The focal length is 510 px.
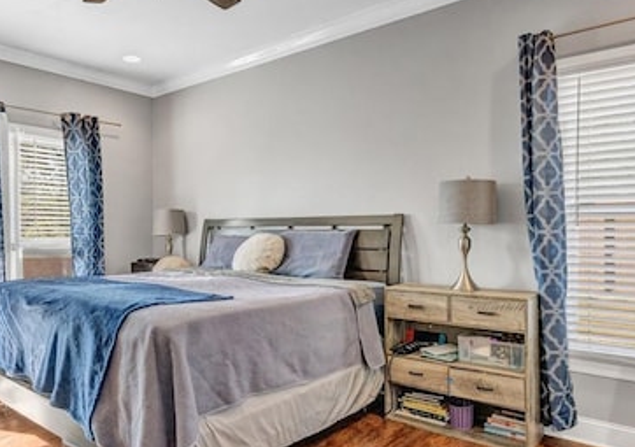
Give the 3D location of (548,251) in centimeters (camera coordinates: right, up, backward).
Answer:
(124, -15, -295)

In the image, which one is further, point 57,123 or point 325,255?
point 57,123

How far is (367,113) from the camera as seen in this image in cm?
388

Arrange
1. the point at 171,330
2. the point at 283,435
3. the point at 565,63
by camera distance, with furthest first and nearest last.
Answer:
1. the point at 565,63
2. the point at 283,435
3. the point at 171,330

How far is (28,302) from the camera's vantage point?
266cm

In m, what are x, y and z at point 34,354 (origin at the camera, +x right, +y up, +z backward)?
(-1.49, -0.69, -2.55)

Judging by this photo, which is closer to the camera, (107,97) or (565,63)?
(565,63)

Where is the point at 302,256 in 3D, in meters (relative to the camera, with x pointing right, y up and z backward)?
(-0.13, -0.25, -3.89)

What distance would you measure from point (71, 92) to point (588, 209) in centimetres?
438

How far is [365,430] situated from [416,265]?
1146 mm

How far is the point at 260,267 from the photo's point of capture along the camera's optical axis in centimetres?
394

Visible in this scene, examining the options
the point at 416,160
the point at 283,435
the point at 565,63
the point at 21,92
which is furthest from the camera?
the point at 21,92

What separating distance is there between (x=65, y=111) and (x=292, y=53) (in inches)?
87.9

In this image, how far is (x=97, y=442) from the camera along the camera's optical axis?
81.0 inches

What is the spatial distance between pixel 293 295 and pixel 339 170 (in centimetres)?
149

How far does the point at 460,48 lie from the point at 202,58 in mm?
2353

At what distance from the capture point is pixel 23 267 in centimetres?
431

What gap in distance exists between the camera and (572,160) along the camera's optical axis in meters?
3.08

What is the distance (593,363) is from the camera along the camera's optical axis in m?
3.00

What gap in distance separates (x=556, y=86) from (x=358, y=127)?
1.36m

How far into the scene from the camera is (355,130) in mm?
3947

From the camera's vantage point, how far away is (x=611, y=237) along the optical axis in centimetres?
297

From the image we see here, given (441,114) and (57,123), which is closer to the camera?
(441,114)
